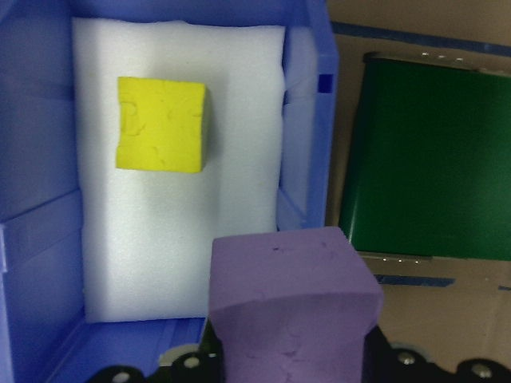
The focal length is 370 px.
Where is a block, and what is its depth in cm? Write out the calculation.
Pixel: (164, 119)
Edge pixels: (159, 170), (164, 80)
Apparent size = √((164 - 159)² + (170 - 80)²) = 90 px
Physical size ≈ 6.1 cm
Distance = focal length · physical size / apparent size = 370 · 6.1 / 90 = 25.1 cm
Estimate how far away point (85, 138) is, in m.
0.299
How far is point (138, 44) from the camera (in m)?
0.291
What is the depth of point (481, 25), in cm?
33.7
